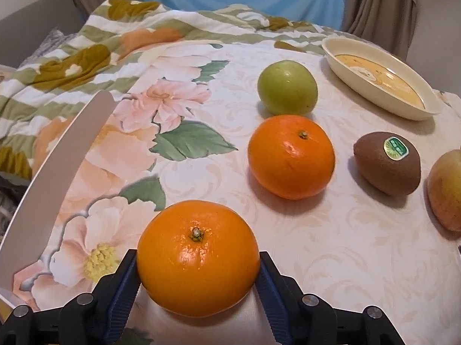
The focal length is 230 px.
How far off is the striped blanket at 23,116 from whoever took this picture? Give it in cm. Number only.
58.6

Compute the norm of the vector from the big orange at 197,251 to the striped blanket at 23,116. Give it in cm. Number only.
82.7

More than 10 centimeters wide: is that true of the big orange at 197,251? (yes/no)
No.

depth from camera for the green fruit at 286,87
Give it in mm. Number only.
163

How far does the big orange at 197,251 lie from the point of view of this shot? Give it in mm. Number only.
90

